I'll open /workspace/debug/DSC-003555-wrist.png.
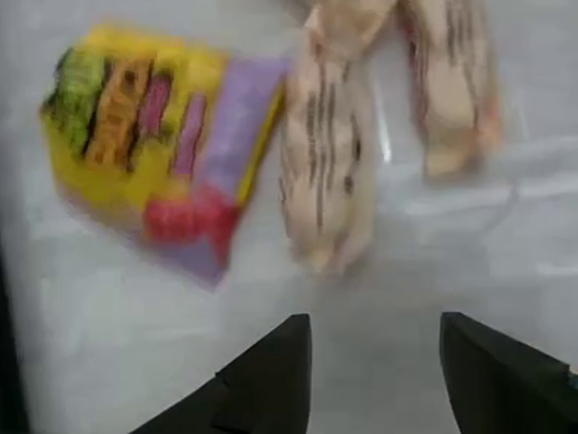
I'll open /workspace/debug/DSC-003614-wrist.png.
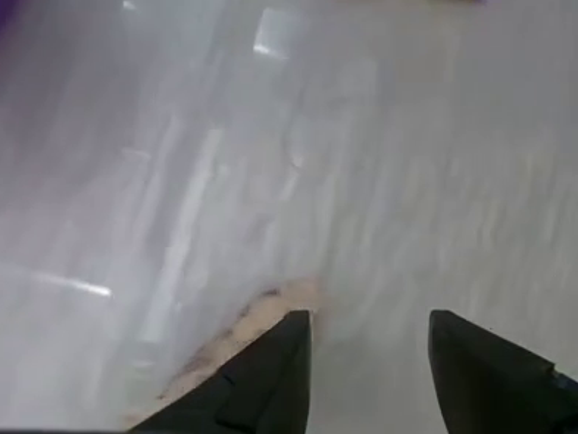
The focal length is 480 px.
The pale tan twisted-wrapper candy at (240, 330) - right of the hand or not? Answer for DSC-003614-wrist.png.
No.

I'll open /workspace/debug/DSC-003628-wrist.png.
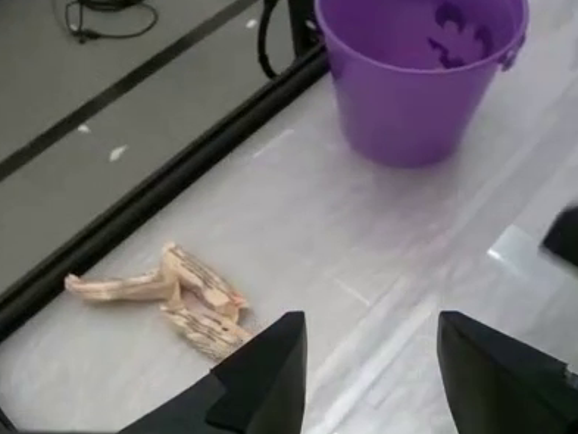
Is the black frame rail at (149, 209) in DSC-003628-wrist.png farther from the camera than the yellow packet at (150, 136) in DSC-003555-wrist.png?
Yes.

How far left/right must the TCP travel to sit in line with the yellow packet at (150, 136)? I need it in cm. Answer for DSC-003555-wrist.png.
5.9 left

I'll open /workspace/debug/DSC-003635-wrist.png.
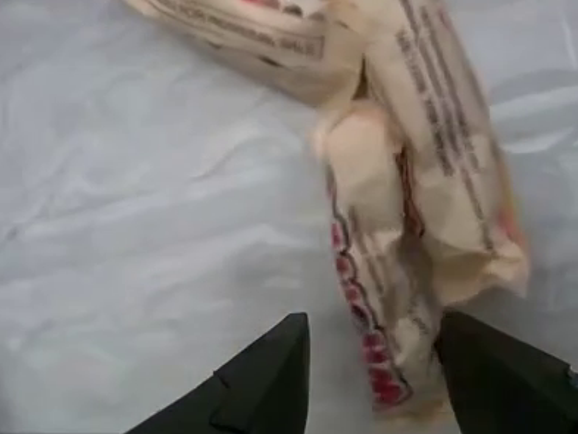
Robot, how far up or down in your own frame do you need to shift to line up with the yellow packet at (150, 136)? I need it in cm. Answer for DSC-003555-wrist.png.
4.2 up

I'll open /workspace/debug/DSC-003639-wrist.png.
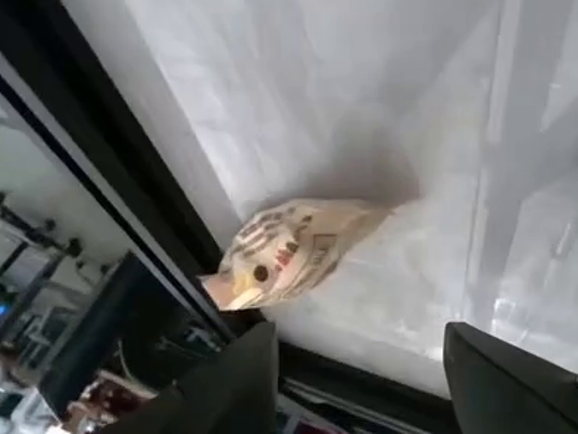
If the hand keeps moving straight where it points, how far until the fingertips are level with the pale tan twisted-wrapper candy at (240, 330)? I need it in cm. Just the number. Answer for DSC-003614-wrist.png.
5.7

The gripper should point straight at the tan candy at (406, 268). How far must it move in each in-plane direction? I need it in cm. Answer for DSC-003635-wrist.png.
0.7 right and 1.7 up

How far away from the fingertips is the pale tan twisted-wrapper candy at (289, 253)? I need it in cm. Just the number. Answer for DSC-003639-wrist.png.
2.8

